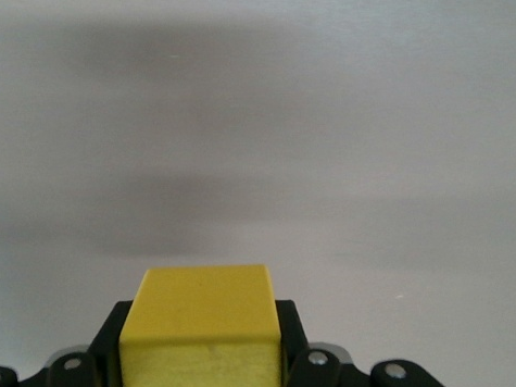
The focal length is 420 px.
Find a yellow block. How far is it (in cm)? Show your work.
Location: (200, 339)
Edge pixels: (120, 345), (279, 345)
Apparent size = 279 - 120 = 159 px
Real size: about 4.8 cm
Depth = focal length * real size / apparent size = 420 * 4.8 / 159 = 12.7 cm
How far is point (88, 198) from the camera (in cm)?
28.8
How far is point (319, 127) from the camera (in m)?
0.263
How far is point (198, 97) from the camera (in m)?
0.260
